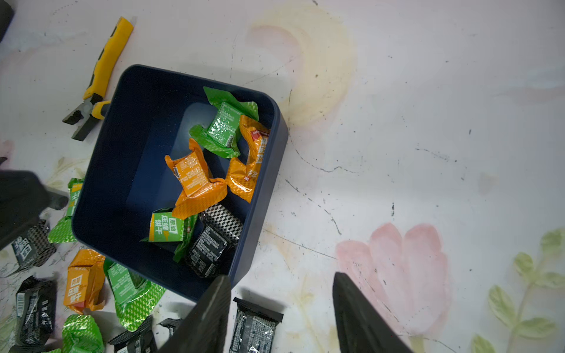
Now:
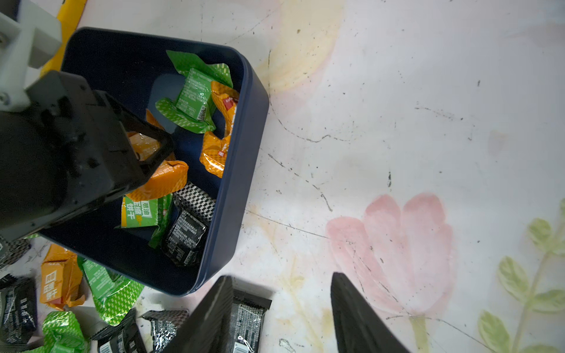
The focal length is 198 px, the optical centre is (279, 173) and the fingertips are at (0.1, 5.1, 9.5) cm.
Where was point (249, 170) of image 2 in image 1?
[269, 193]
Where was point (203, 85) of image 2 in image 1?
[232, 117]
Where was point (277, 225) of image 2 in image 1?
[291, 244]
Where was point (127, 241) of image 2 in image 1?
[153, 252]
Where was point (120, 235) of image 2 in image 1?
[146, 246]
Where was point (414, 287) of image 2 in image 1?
[413, 309]
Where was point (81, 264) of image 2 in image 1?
[107, 270]
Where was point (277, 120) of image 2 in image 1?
[294, 150]
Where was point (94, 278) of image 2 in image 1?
[118, 284]
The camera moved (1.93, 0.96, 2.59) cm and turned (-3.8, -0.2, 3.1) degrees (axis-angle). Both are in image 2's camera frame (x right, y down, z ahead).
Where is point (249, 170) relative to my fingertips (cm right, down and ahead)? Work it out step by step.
Match in image 1: (269, 193)
Lens distortion: small
Without the rotation = (269, 193) rotated by (3.8, 0.2, -3.1) degrees = (270, 180)
Parallax in x = 270 - 249 = 21 px
Pixels from centre = 270 - 279 = -9 px
Depth = (focal length × move right - pixels from centre × move ahead) / parallax = (198 × 1.93 - (-9) × 2.59) / 21 = (382.14 - (-23.31)) / 21 = 405.45 / 21 = 19.3 cm
Right of the camera = (x - centre x) × depth / focal length = (249 - 279) × 19.3 / 198 = -2.9 cm
Down from the camera = (y - centre y) × depth / focal length = (170 - 173) × 19.3 / 198 = -0.3 cm
Offset = (right, down, depth) - fingertips = (-2.9, -0.3, 19.3) - (0.1, 5.1, 9.5) = (-3.0, -5.4, 9.8) cm
Between the fingers? no
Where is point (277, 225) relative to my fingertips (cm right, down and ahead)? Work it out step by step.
Match in image 1: (291, 244)
Lens distortion: small
Without the rotation = (291, 244) rotated by (3.8, 0.2, -3.1) degrees = (295, 229)
Parallax in x = 295 - 277 = 18 px
Pixels from centre = 295 - 279 = 16 px
Depth = (focal length × move right - pixels from centre × move ahead) / parallax = (198 × 1.93 - 16 × 2.59) / 18 = (382.14 - 41.44) / 18 = 340.7 / 18 = 18.9 cm
Right of the camera ≈ -0.2 cm
Down from the camera ≈ 4.6 cm
Offset = (right, down, depth) - fingertips = (-0.2, 4.6, 18.9) - (0.1, 5.1, 9.5) = (-0.3, -0.5, 9.4) cm
Between the fingers? no
